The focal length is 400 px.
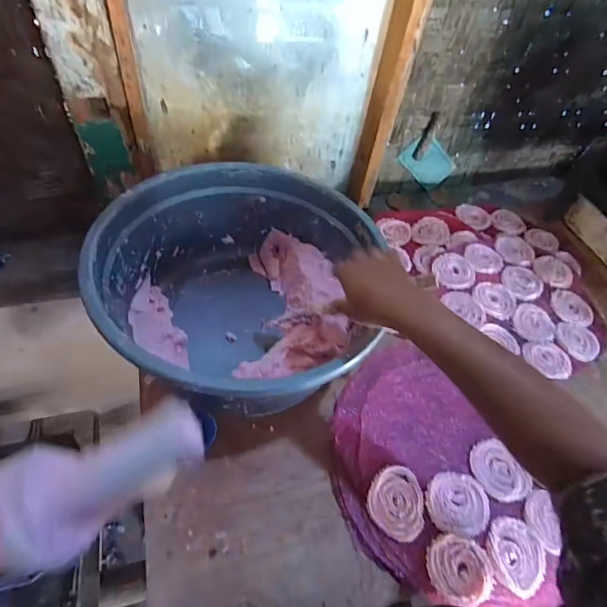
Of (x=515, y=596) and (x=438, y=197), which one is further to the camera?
(x=438, y=197)

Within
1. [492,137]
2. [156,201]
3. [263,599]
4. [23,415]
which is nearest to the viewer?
[263,599]

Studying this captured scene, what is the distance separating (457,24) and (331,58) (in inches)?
11.09

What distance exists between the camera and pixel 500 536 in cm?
52.2

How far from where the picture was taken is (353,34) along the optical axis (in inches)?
27.70

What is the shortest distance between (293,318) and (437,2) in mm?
655

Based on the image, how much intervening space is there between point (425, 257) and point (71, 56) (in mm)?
680

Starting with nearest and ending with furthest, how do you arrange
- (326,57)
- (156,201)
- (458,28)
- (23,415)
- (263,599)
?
(263,599)
(156,201)
(326,57)
(458,28)
(23,415)

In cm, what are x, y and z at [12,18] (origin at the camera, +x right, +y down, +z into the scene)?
(-42.6, -41.7, 58.8)

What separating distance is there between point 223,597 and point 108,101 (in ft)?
2.323

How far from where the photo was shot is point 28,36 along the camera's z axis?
0.613 metres

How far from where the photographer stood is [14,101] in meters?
0.673

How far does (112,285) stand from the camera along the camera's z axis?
0.551 metres

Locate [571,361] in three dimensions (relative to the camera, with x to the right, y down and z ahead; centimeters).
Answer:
(47.6, 10.3, 71.3)

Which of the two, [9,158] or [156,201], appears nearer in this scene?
[156,201]

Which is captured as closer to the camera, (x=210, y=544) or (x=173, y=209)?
(x=210, y=544)

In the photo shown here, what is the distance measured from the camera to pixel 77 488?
0.269 m

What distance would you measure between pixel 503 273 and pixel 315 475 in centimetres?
54.8

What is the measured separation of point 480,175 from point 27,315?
118.2 centimetres

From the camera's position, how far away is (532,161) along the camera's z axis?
45.99 inches

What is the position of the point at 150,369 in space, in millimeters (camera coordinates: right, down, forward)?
(-160, 69, 420)

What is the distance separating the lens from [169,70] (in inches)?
26.49

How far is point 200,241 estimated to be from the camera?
74.1 centimetres
